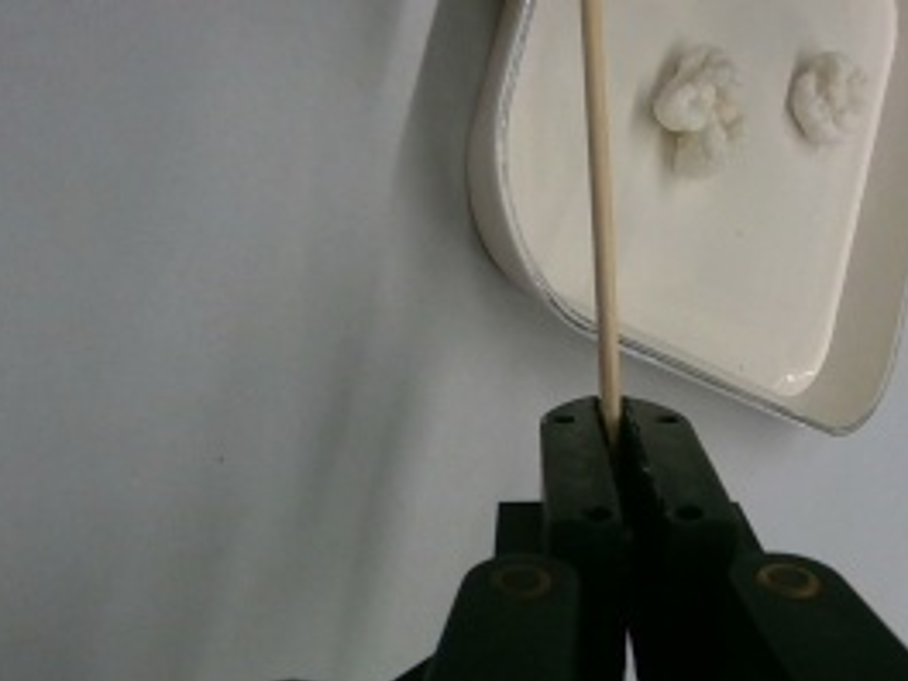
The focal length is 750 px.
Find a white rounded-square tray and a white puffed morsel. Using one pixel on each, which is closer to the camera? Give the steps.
White rounded-square tray: at (768, 249), depth ≈ 19.4 cm
White puffed morsel: at (696, 108), depth ≈ 15.2 cm
Comparison: 15.2 < 19.4
Closer: white puffed morsel
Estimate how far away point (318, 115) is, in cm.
11.4
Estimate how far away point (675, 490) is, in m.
0.081
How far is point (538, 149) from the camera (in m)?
0.141
